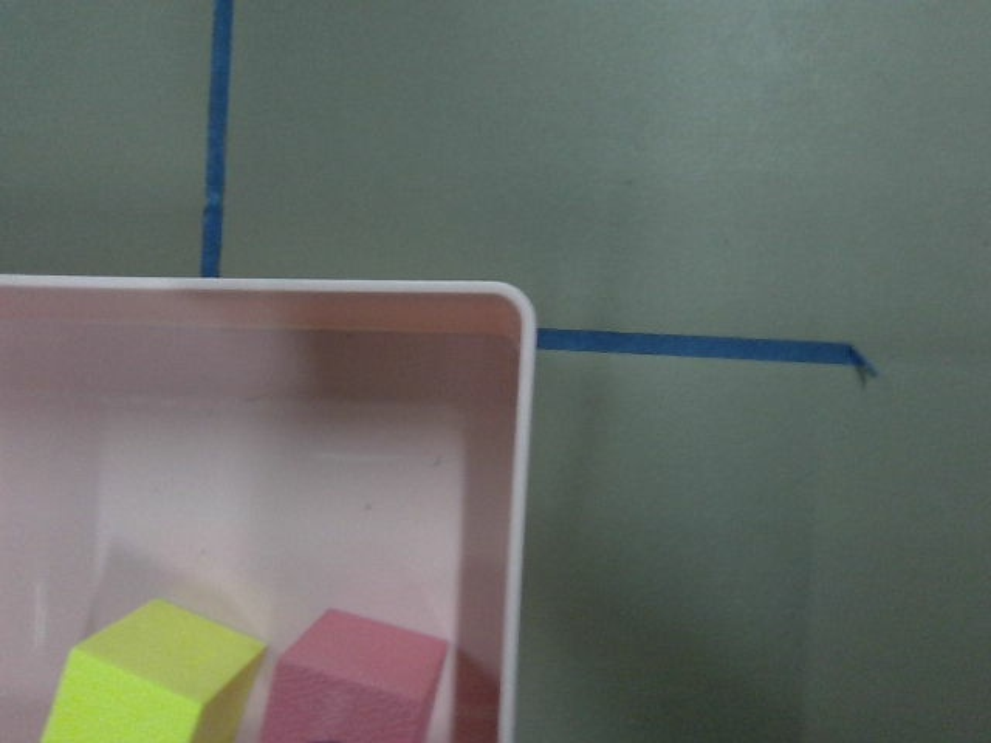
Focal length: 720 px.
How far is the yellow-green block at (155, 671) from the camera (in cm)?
30.0
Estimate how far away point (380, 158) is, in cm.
35.1
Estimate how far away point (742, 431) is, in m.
0.333
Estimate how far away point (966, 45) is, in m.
0.325
